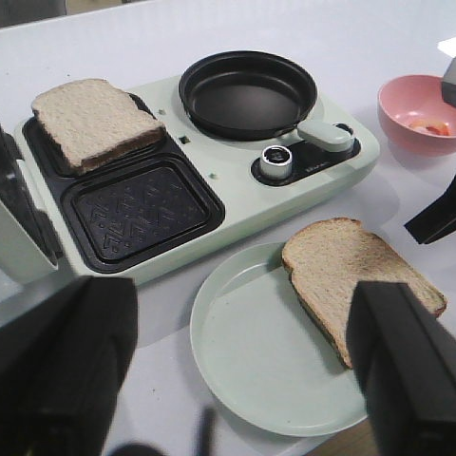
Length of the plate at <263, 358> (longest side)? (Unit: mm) approximately 167 millimetres
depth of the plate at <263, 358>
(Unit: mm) approximately 406 millimetres
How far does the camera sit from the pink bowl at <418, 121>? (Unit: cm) approximately 63.0 centimetres
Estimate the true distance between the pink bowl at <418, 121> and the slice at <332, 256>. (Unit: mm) approximately 285 millimetres
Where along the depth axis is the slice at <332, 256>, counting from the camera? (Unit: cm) approximately 44.9 centimetres
